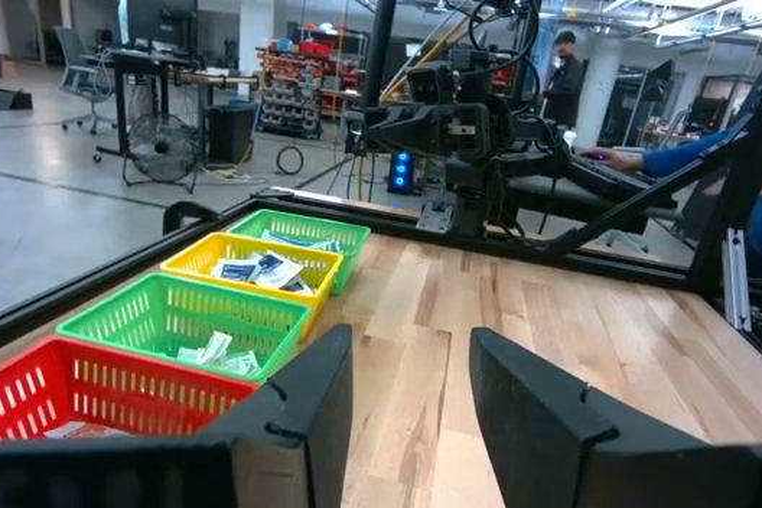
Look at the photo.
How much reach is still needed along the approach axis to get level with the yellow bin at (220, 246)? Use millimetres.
approximately 371 millimetres

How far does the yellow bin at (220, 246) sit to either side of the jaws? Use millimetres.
left: 173 millimetres

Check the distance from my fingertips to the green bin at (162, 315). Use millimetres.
approximately 349 millimetres

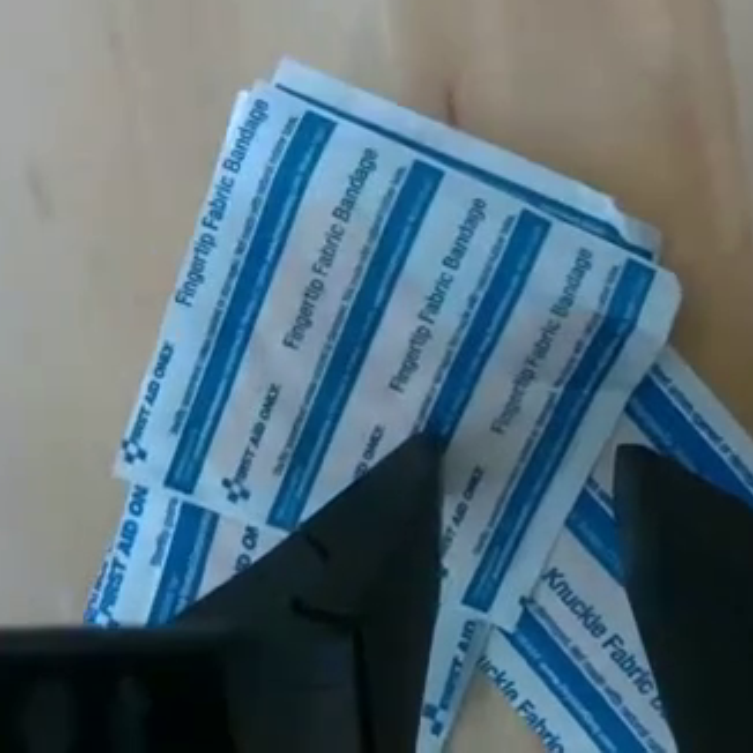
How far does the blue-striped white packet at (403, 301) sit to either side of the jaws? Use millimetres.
left: 18 millimetres

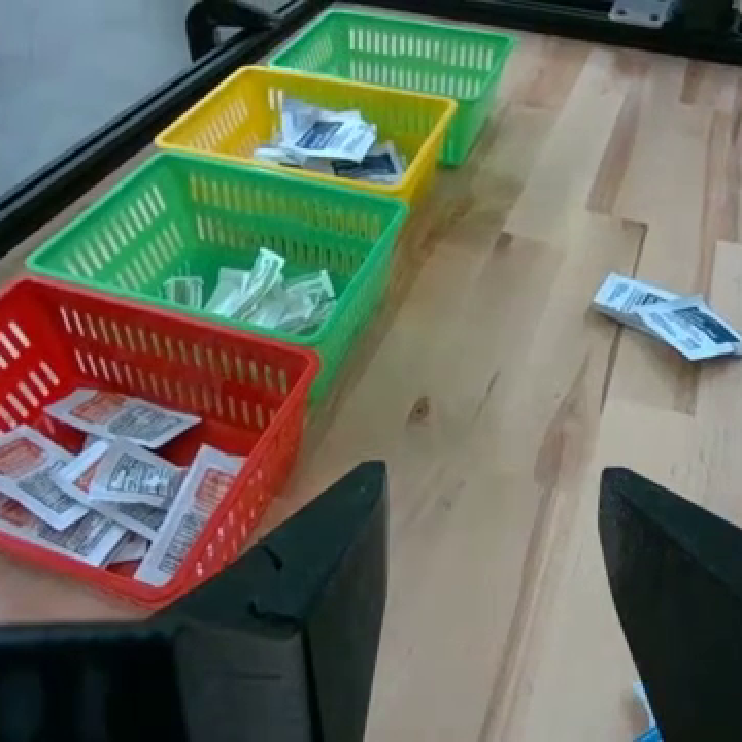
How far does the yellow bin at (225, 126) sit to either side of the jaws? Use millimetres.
left: 153 millimetres

